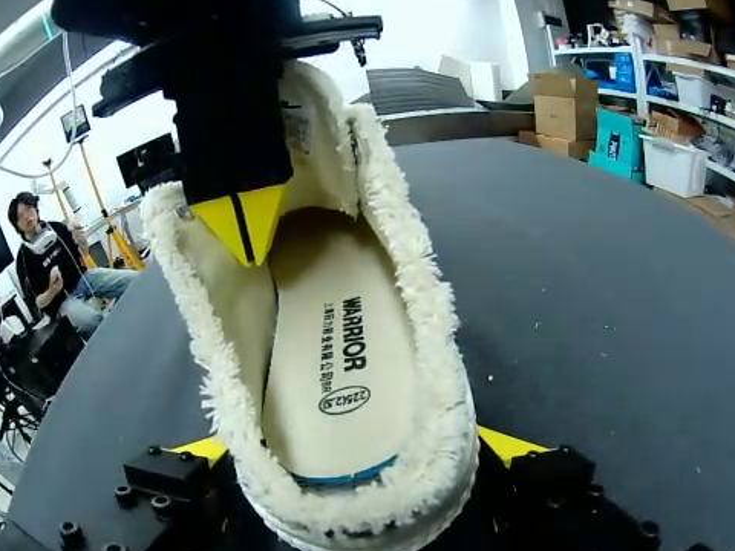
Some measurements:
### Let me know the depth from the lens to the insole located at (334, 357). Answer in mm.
104

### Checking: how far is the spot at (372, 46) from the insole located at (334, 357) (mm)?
3237

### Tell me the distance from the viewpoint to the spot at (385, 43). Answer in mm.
2477

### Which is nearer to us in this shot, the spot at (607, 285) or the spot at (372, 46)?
spot at (607, 285)

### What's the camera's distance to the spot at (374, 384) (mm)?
92

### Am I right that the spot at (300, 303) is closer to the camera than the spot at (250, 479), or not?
Nope.

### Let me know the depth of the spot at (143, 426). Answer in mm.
121

